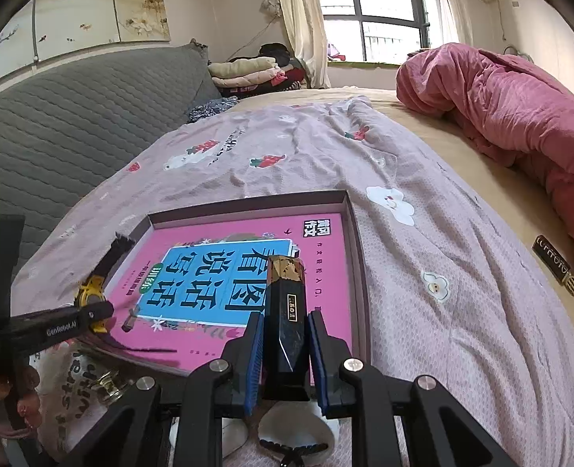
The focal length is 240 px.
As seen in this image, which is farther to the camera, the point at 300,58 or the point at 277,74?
the point at 300,58

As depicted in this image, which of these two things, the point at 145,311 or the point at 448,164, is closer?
the point at 145,311

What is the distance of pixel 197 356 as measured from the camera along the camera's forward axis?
0.174 meters

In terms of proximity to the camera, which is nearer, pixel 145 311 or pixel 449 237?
pixel 145 311

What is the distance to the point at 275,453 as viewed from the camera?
0.357ft

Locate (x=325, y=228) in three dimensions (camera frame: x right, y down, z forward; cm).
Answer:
(4.5, -0.6, 28.3)

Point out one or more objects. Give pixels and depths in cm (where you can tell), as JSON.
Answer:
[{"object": "rolled pink quilt", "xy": [507, 98]}, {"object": "grey quilted headboard", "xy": [72, 130]}, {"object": "book", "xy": [218, 264], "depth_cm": 26.2}, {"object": "watch", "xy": [89, 292], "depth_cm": 18.8}, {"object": "box lid", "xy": [349, 218]}, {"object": "dark faceted oblong box", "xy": [287, 296], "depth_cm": 12.1}]

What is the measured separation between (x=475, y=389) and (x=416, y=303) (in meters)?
0.097

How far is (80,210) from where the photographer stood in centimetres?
50.0

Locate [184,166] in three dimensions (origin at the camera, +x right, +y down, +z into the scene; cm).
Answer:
(-25.4, -17.1, 55.7)

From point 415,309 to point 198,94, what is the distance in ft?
5.528

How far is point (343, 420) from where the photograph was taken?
0.415 ft

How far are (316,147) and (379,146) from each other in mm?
138

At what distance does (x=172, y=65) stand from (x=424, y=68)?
133.4 cm

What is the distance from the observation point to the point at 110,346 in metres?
0.176

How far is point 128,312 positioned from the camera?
0.731ft

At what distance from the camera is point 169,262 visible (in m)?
0.284

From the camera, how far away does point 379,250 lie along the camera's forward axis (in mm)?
250
